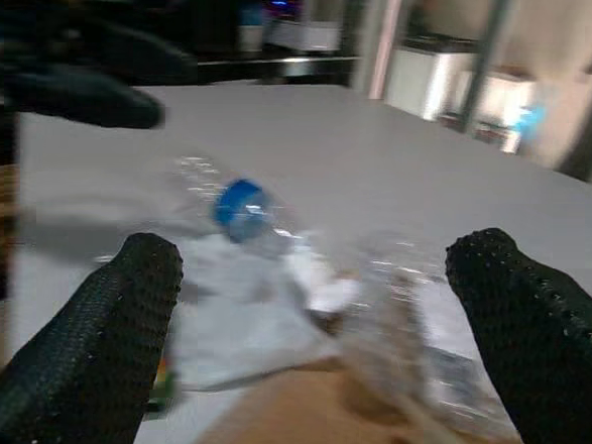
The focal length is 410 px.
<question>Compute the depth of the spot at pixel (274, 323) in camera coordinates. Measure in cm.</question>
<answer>23.9cm</answer>
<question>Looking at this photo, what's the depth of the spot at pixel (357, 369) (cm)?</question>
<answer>21.8cm</answer>
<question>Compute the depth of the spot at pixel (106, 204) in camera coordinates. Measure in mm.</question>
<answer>365mm</answer>
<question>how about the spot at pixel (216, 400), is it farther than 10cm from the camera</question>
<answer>yes</answer>
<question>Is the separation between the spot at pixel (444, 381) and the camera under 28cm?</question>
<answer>yes</answer>
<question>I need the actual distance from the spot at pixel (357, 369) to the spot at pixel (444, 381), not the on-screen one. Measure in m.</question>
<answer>0.050m</answer>
